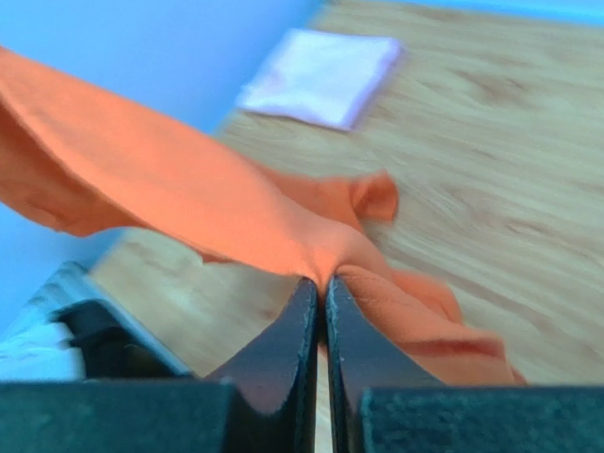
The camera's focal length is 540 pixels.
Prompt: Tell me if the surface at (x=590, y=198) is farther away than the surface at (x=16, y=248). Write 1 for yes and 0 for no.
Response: 0

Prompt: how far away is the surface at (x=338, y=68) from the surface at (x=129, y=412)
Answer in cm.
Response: 87.3 cm

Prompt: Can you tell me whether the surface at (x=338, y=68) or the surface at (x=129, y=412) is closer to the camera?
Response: That would be the surface at (x=129, y=412).

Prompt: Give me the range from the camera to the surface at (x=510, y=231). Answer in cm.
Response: About 60.9 cm from the camera.

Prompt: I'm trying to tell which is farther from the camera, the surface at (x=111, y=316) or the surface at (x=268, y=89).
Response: the surface at (x=268, y=89)

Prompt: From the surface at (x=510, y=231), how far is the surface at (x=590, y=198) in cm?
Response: Around 9.6 cm, point to point.

